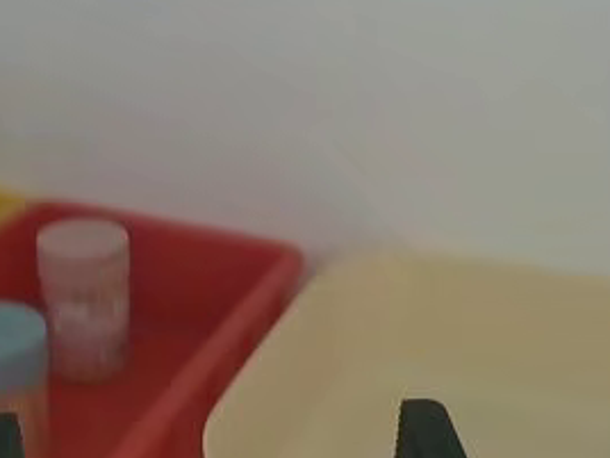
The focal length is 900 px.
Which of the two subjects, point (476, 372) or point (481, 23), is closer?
point (481, 23)

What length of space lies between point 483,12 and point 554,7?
0.105ft

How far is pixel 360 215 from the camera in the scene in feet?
1.663

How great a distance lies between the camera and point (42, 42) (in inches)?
20.53

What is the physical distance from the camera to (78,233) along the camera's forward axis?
47.0 cm

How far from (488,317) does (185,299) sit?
0.564ft

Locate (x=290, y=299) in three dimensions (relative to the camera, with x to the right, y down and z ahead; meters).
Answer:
(-0.010, 0.040, 0.508)

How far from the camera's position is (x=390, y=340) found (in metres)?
0.510

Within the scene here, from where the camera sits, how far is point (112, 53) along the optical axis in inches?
20.18

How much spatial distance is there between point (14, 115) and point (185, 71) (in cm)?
12.2

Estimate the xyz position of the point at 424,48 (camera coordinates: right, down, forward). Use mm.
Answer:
(59, -91, 466)

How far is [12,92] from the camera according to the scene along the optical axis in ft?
1.768

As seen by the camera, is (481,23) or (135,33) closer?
(481,23)

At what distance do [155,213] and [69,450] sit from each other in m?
0.165

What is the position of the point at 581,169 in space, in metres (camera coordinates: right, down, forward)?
(0.135, -0.029, 0.467)

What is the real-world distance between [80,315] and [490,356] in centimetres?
22.2

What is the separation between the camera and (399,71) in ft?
1.550

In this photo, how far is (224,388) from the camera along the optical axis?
409 mm

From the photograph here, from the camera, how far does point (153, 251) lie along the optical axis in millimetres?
529

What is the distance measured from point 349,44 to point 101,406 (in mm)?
230
